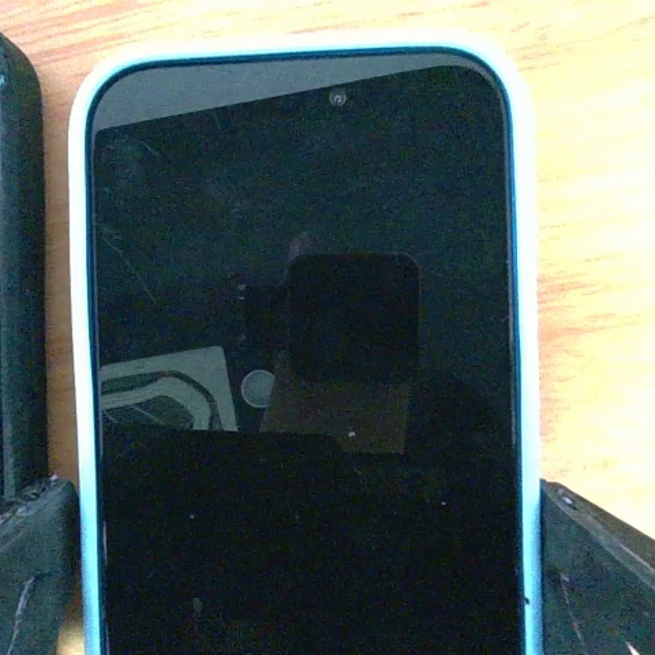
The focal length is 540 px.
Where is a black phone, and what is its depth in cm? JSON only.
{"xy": [303, 238], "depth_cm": 9.1}
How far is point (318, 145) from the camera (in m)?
0.091
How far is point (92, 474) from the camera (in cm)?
9.3
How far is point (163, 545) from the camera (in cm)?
9.3
